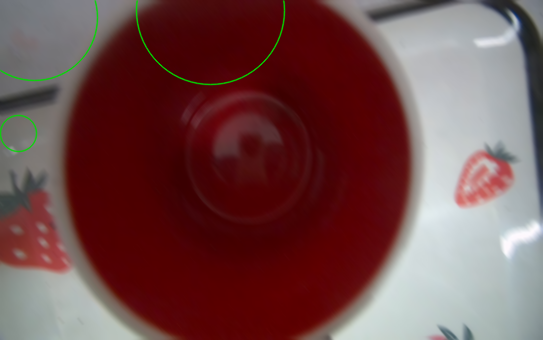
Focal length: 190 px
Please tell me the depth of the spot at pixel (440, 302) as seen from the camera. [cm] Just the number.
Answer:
13.6
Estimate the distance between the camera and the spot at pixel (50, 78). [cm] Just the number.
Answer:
12.2
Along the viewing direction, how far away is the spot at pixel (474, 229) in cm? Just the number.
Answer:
13.2
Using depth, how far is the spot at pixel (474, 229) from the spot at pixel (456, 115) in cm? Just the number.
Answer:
7.5
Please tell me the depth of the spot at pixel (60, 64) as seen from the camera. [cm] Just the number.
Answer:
12.1
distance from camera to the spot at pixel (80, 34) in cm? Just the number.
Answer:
12.1
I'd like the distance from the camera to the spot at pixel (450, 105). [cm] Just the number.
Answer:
12.5
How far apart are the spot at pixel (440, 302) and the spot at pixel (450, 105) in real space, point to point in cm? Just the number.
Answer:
12.9
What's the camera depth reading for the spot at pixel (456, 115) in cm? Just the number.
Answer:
12.6
